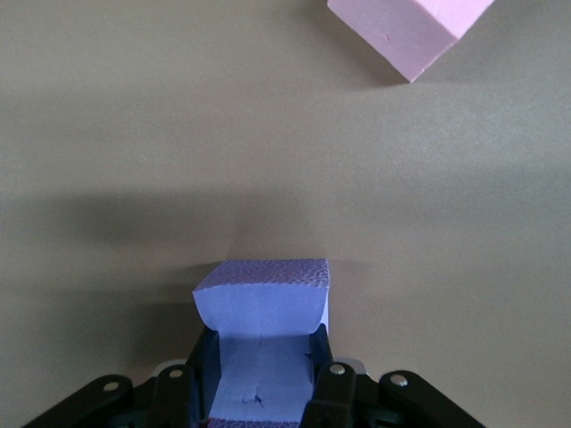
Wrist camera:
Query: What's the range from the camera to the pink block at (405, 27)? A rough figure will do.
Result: Approx. 15cm
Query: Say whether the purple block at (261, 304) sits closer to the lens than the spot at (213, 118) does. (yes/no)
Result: Yes
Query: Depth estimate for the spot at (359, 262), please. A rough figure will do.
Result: Approx. 20cm
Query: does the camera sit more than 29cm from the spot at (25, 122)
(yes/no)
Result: No
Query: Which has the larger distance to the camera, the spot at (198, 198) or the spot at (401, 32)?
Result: The spot at (198, 198)
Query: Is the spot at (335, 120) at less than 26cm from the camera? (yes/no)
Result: Yes
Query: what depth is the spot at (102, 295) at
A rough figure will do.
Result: Approx. 21cm
